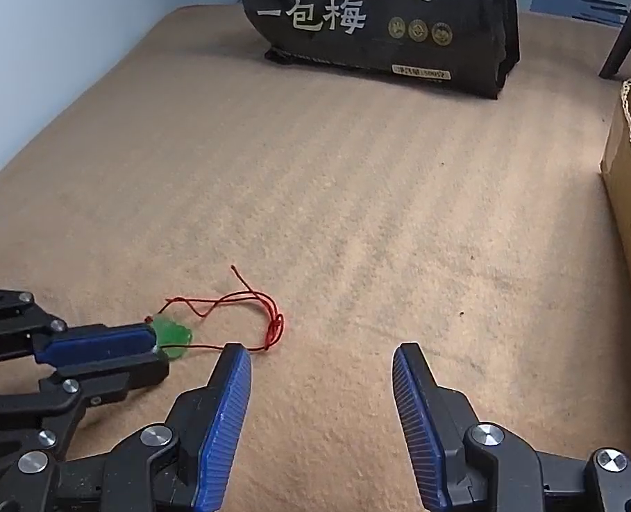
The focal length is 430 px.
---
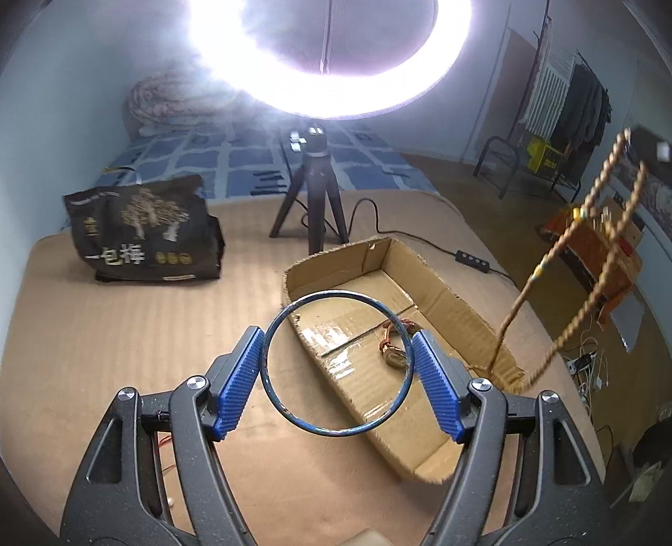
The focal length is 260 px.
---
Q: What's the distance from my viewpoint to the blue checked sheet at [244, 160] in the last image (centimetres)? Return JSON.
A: {"estimate_cm": 61.6}
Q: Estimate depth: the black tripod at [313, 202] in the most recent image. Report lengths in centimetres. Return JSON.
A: {"estimate_cm": 29.3}
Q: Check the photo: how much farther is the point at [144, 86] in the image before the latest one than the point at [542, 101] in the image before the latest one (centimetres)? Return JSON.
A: {"estimate_cm": 15.8}
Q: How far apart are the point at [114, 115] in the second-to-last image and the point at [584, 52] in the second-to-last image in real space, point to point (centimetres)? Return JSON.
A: {"estimate_cm": 45.6}
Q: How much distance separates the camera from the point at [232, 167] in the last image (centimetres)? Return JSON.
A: {"estimate_cm": 57.9}
